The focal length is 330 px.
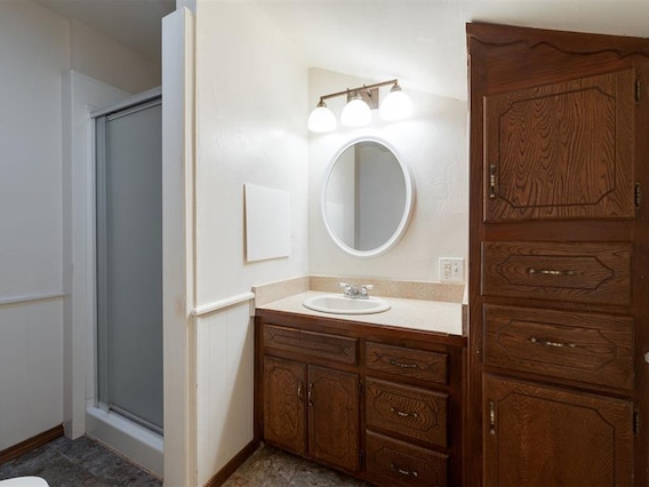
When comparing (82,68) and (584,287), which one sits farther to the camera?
(82,68)

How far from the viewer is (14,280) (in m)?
1.73

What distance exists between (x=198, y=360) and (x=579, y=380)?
137cm

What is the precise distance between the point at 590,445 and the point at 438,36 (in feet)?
4.95

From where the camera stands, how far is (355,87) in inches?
81.5

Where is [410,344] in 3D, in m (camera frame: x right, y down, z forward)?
(0.35, 0.41, 1.36)

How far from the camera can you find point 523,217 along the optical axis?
3.62 ft

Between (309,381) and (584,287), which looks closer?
(584,287)

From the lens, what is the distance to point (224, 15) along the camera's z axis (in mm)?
1484

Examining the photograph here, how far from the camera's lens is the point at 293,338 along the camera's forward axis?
5.30ft

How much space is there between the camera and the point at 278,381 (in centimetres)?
166

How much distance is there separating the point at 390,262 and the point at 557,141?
1076mm

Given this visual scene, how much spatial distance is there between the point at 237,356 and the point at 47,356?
1.14 m

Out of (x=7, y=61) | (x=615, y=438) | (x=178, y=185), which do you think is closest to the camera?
(x=615, y=438)

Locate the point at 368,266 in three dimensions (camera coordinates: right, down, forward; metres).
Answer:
(0.27, 0.14, 2.04)

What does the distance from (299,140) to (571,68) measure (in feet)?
4.71

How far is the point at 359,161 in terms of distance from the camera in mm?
2058

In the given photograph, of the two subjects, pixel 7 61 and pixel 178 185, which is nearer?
pixel 178 185

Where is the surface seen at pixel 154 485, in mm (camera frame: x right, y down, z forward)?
(-786, 1119, 1550)

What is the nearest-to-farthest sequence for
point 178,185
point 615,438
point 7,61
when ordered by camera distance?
1. point 615,438
2. point 178,185
3. point 7,61

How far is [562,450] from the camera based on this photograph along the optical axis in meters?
1.08

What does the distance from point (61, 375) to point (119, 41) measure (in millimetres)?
2081

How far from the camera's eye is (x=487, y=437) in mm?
1183
